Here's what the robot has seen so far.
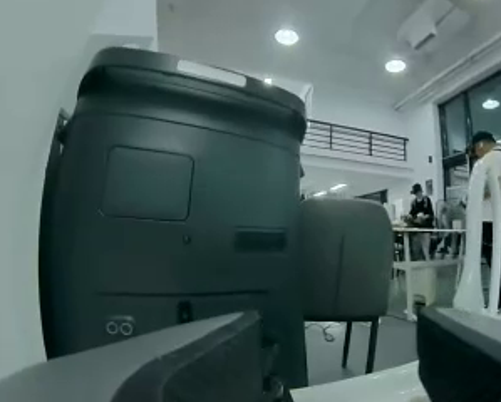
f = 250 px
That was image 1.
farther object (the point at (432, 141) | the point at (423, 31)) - the point at (432, 141)
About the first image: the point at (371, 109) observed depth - 601 centimetres
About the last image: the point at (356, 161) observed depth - 595 centimetres
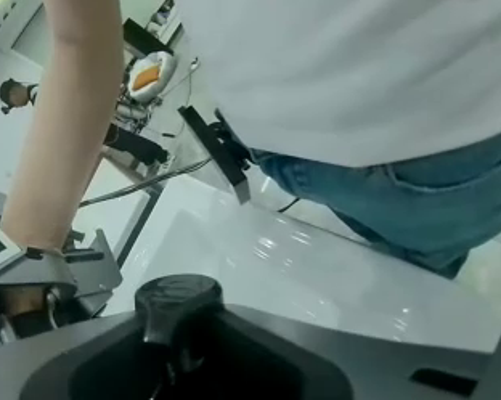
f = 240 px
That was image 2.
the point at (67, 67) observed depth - 16 centimetres
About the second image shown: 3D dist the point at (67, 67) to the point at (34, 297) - 20 centimetres
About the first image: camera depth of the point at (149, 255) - 46 centimetres
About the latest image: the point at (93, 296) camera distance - 15 centimetres
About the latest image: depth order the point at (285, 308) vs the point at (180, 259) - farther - the point at (180, 259)
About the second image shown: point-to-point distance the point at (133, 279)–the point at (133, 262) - 5 centimetres
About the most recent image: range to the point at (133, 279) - 52 centimetres
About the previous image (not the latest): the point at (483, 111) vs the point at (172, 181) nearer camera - the point at (172, 181)
